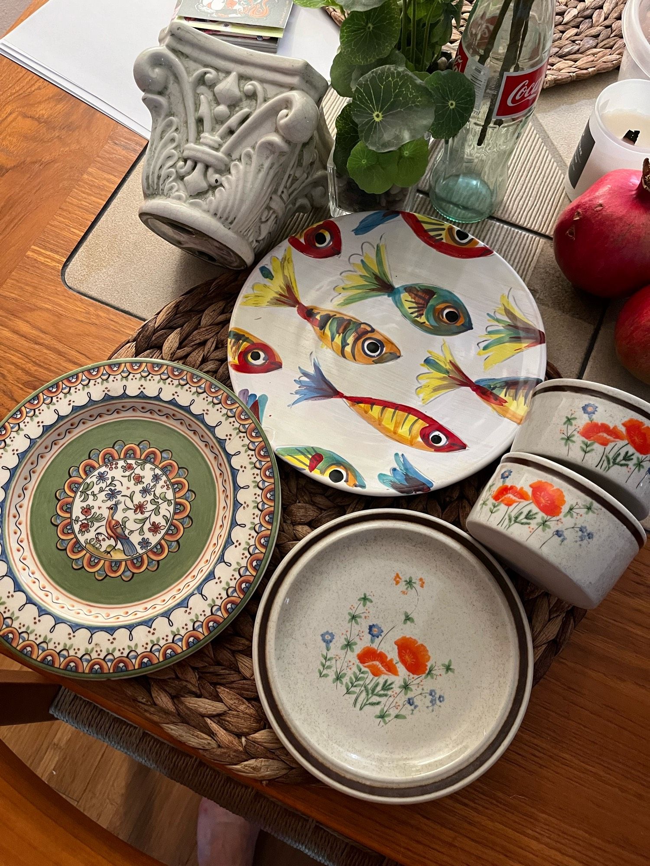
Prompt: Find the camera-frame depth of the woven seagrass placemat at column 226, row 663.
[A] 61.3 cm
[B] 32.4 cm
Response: [A]

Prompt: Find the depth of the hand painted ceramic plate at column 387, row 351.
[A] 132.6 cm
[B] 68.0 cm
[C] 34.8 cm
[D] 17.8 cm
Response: [B]

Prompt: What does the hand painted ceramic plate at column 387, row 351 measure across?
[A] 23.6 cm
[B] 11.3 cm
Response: [A]

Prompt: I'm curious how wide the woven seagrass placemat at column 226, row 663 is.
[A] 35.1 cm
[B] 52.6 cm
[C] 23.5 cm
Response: [A]

